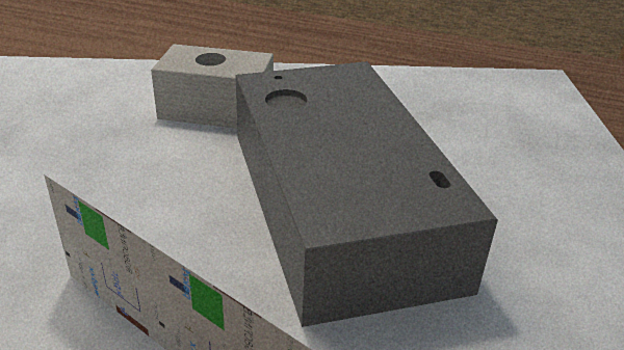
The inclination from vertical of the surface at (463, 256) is 0 deg.
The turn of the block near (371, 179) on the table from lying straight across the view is 74 deg.
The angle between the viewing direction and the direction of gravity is 54 deg.
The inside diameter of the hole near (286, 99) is 2.2 cm.
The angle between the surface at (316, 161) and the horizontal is 0 deg.
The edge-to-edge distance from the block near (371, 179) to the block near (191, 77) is 0.5 cm.
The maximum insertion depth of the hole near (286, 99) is 0.4 cm.
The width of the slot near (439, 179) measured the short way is 0.6 cm.
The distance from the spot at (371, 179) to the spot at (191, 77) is 14.6 cm.
